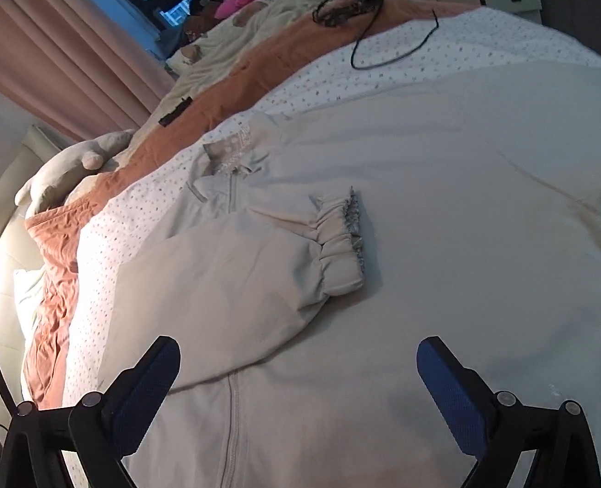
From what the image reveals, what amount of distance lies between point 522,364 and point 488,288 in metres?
0.073

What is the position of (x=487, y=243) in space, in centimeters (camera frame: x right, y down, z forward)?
(17.2, -0.3, 23.0)

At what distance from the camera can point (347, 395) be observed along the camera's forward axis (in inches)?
8.61

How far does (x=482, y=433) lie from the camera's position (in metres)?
0.057

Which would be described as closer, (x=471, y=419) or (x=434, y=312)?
(x=471, y=419)

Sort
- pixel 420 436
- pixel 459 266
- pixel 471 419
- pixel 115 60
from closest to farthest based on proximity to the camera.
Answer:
1. pixel 471 419
2. pixel 420 436
3. pixel 459 266
4. pixel 115 60

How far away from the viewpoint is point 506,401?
63 millimetres

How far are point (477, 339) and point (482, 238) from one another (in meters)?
0.097

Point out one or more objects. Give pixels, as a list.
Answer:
- pale jacket (394, 268)
- folded-in sleeve (254, 263)

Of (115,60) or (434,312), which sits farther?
(115,60)

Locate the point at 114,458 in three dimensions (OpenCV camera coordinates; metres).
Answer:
(-0.044, 0.050, 0.044)

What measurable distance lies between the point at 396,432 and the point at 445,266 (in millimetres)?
151

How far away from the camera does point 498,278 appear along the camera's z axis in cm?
20.6

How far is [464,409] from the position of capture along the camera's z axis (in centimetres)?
7.0

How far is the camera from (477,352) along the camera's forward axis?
184 mm

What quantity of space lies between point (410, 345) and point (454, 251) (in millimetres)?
97

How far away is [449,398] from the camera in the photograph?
0.079m

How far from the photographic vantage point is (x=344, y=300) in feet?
0.927
